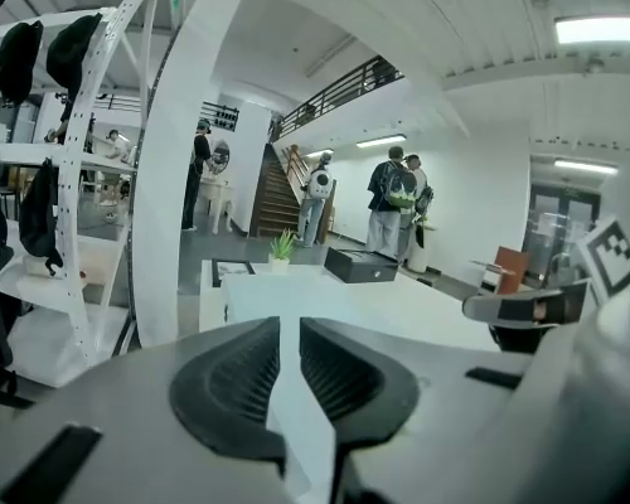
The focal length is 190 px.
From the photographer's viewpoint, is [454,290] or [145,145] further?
[454,290]

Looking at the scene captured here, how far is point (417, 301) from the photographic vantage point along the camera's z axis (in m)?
0.609

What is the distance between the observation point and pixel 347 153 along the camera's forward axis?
4.674m

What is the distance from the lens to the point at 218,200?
2.623 meters

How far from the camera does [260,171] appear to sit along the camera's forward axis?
2.798 meters

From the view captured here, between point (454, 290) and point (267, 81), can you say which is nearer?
point (454, 290)

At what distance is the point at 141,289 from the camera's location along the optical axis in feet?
2.517

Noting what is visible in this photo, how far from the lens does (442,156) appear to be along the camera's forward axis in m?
3.056

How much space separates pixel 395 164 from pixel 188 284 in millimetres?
2507

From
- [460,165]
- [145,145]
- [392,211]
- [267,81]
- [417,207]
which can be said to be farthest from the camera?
[267,81]

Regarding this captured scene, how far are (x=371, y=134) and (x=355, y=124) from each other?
0.548 m

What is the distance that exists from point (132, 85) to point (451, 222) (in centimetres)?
426.7

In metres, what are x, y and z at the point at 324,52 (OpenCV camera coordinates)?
(0.518, -5.927, 3.925)

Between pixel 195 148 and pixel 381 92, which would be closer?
pixel 195 148

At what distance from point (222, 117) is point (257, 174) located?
4.057 m

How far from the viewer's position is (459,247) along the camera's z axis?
3026mm

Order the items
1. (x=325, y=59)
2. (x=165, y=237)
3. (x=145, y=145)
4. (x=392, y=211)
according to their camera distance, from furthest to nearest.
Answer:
(x=325, y=59), (x=392, y=211), (x=165, y=237), (x=145, y=145)

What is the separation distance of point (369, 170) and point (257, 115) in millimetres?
2818

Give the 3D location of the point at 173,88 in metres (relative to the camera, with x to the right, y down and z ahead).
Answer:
(-0.657, -0.764, 0.548)

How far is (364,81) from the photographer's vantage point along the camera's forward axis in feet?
9.616

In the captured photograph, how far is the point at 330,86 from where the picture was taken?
3.737 metres

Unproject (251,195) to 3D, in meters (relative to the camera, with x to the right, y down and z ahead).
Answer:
(-1.040, -0.916, 2.914)

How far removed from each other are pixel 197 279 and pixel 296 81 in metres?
6.774
